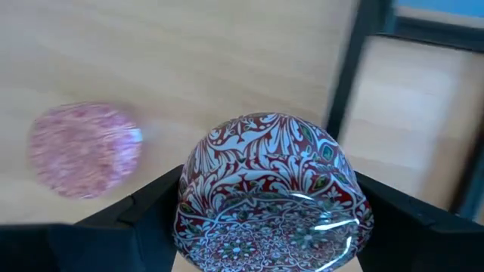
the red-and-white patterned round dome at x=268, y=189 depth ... 0.068 m
